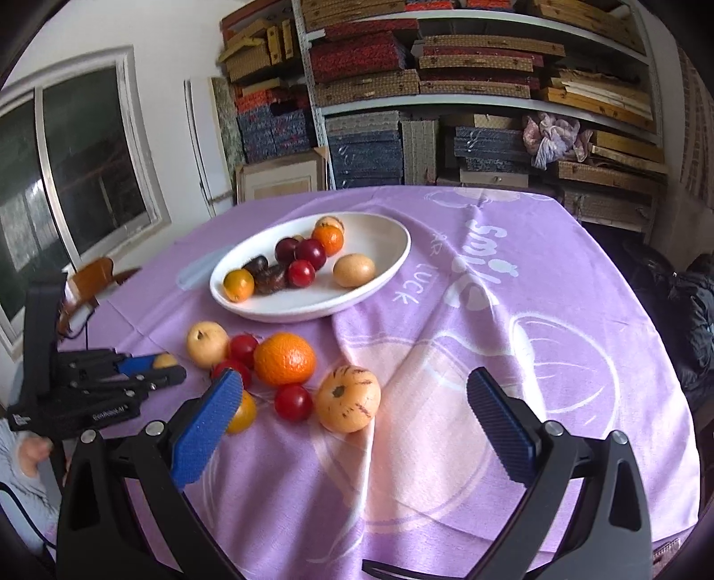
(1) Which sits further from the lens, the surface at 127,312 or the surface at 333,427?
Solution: the surface at 127,312
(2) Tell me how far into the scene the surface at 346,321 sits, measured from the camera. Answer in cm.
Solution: approximately 25.7 cm
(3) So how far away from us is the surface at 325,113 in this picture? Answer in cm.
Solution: approximately 122.3 cm
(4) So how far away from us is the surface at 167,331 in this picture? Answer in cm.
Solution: approximately 29.5 cm
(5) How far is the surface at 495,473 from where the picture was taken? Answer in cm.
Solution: approximately 12.7 cm
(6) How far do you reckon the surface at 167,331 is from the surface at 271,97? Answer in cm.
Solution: approximately 168.9 cm
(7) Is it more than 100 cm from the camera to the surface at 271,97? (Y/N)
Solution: Y
